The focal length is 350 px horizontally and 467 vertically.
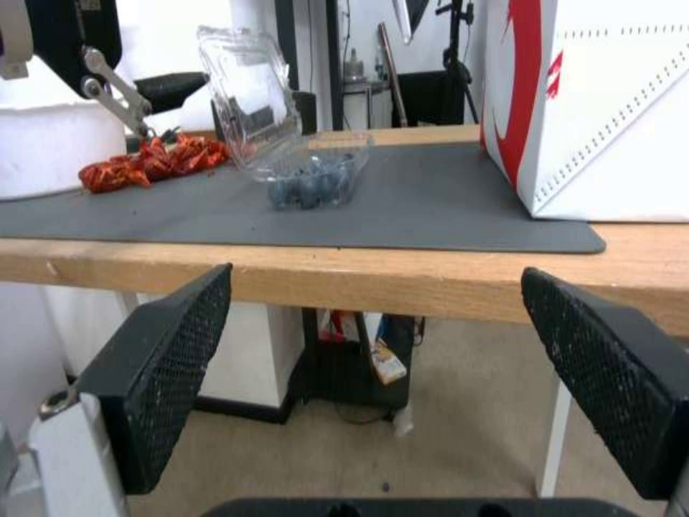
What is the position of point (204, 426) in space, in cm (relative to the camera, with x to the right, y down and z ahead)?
(-50.1, 44.0, 122.2)

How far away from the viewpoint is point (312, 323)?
131.4 centimetres

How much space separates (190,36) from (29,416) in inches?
48.53

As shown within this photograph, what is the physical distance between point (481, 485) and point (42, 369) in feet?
5.250

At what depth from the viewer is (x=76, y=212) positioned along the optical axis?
38.8 centimetres

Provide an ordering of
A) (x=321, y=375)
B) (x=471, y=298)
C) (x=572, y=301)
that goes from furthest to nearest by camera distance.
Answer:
(x=321, y=375)
(x=471, y=298)
(x=572, y=301)

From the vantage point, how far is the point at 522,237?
0.242 metres

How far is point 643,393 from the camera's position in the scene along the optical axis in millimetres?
71

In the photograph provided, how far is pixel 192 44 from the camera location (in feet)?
2.824

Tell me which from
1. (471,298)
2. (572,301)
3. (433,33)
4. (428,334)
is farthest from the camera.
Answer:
(433,33)

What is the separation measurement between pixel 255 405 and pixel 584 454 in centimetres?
106.3

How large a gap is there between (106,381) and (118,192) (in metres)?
0.478

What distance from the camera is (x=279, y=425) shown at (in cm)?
121.1

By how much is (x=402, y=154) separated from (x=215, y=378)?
102.7cm

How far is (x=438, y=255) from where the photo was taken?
23.3 centimetres

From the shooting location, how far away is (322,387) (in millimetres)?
1244

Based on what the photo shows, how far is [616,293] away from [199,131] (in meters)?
0.965

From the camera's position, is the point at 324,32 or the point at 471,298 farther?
the point at 324,32

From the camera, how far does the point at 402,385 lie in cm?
121.7

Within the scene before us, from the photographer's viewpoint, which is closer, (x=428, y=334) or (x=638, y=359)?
(x=638, y=359)

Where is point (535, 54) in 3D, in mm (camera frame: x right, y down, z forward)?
(141, -116, 259)

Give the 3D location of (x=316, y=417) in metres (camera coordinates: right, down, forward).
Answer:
(-0.104, 0.416, 1.229)

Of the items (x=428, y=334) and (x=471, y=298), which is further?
(x=428, y=334)
